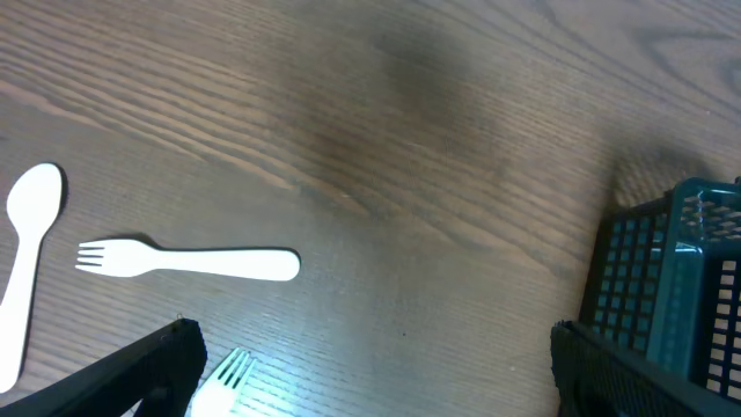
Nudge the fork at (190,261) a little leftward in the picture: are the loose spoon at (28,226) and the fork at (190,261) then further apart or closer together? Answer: closer together
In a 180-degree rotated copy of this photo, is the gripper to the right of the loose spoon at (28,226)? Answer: no
